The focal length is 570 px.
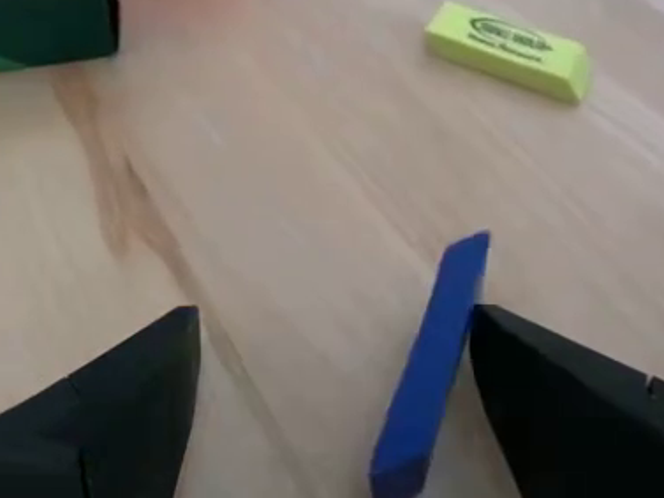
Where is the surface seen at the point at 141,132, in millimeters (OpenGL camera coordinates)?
(-49, 30, -142)

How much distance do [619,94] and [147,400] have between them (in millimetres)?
161

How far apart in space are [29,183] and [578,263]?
12.8 centimetres

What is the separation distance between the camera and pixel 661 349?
123 millimetres

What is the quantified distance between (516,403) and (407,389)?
0.055 feet

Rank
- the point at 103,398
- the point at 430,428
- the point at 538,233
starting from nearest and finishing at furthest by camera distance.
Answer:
1. the point at 103,398
2. the point at 430,428
3. the point at 538,233

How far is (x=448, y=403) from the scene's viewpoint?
11.0 centimetres

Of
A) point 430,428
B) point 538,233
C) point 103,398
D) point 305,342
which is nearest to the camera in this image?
point 103,398

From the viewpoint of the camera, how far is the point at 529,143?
0.16 meters

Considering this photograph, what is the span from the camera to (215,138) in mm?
144

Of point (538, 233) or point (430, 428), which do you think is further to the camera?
point (538, 233)

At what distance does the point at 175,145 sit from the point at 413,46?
8.2 centimetres

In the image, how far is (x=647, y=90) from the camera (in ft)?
0.58

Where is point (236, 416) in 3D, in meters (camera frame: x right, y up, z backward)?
(-0.017, -0.030, -0.103)

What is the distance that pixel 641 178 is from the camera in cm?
15.3

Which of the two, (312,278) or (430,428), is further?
(312,278)

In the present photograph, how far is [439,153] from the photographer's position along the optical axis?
150 mm

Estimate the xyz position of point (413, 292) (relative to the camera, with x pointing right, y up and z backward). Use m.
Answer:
(0.017, -0.009, -0.123)

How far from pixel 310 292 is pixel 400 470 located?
1.67 inches

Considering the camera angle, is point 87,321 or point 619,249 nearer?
point 87,321

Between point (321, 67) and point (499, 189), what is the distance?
2.44 inches

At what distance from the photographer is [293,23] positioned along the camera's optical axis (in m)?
0.18

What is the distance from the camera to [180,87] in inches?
6.07
